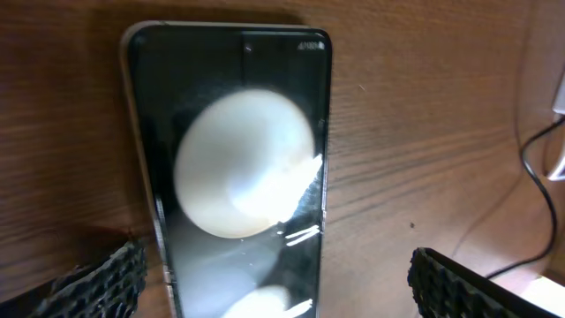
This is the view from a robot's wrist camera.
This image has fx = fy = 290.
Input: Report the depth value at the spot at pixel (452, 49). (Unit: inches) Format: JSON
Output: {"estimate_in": 6.8}
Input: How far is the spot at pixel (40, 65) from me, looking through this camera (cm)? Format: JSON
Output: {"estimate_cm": 7.1}
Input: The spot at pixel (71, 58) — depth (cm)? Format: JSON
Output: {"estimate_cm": 7.4}
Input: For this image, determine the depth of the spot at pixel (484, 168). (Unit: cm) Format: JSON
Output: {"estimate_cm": 25.3}
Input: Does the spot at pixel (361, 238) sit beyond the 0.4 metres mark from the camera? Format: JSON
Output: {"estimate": false}
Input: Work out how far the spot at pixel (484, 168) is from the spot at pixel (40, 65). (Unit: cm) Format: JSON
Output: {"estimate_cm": 30.3}
